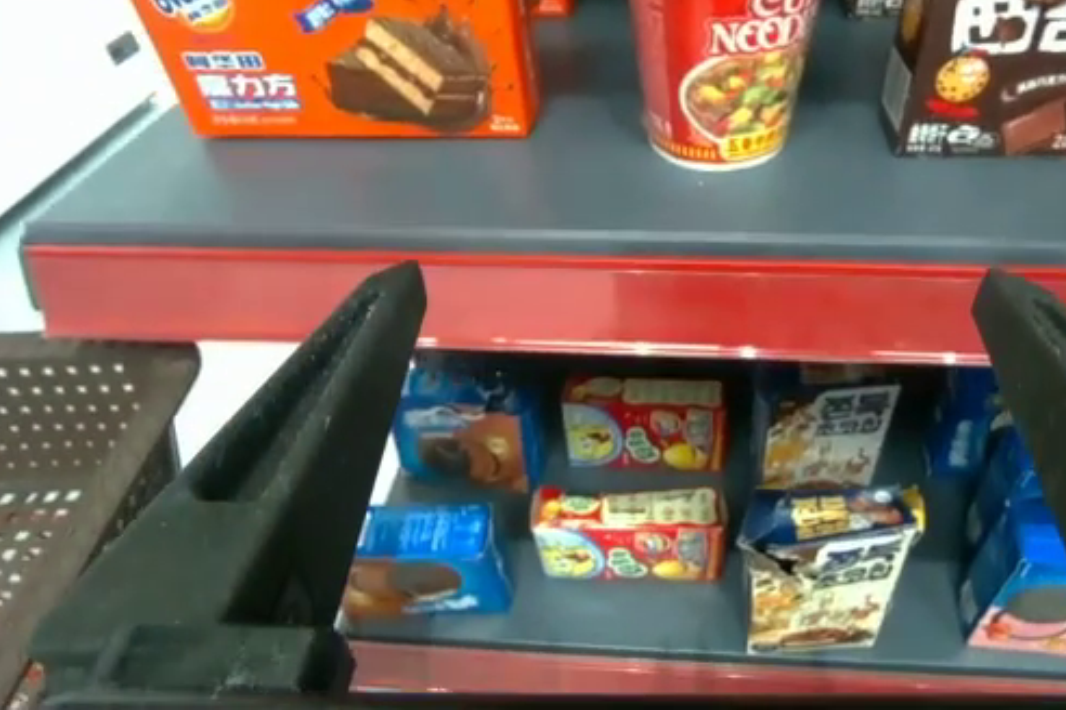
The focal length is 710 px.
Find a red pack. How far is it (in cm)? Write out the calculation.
Position in the image: (640, 421)
Edges: (563, 421), (723, 426)
Span in the image = √((723 - 563)² + (426 - 421)²) = 160 px
Actual span ≈ 15.6 cm
Depth = focal length × actual span / span in the image = 710 × 15.6 / 160 = 69.2 cm
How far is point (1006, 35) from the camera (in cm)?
29.4
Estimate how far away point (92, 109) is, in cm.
247.6
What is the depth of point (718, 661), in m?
0.593
